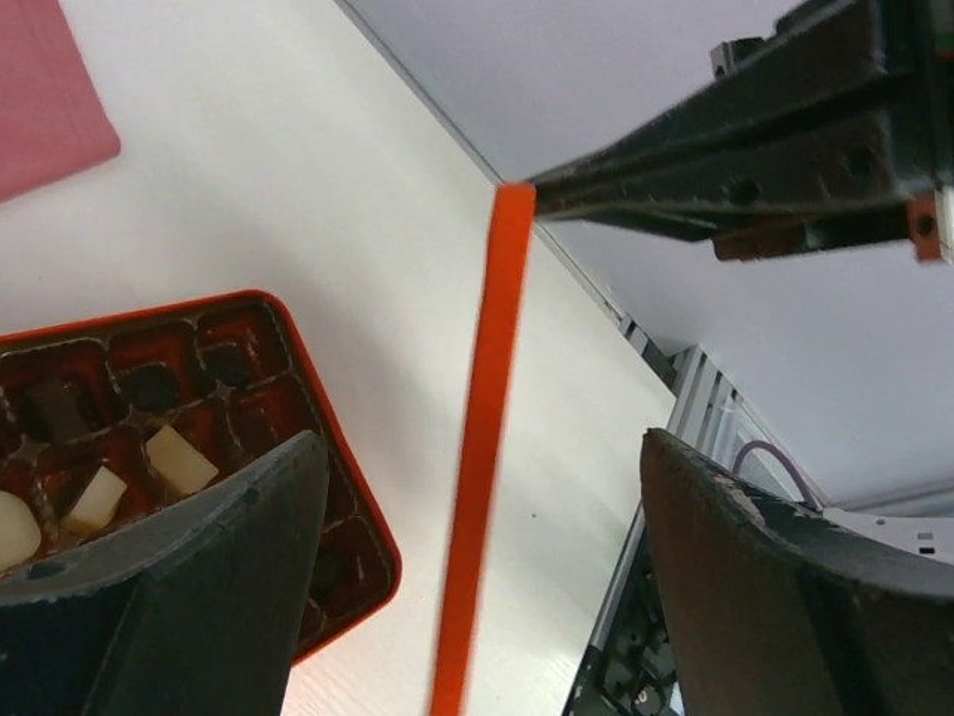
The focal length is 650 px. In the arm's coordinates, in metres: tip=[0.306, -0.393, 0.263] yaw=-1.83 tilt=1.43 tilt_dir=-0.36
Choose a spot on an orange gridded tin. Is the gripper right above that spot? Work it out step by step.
Orange gridded tin: at (8, 413)
Going straight down, the gripper lands at: (195, 597)
Offset right in the image: about -0.100 m
Offset up in the image: about 0.057 m
Image right, in the arm's axes = (cos(yaw), sin(yaw)) = (cos(-1.83), sin(-1.83)) = (-0.256, -0.967)
Image up, in the arm's axes = (-sin(yaw), cos(yaw)) = (0.967, -0.256)
Move = offset right * image right + offset up * image up = -0.100 * (-0.256, -0.967) + 0.057 * (0.967, -0.256) = (0.081, 0.082) m
New position = tip + move = (0.306, -0.393) + (0.081, 0.082) = (0.387, -0.311) m
Distance to move = sqrt(0.081^2 + 0.082^2) = 0.115 m
Lined up (within 0.02 m)? 0.115 >= 0.02, so no
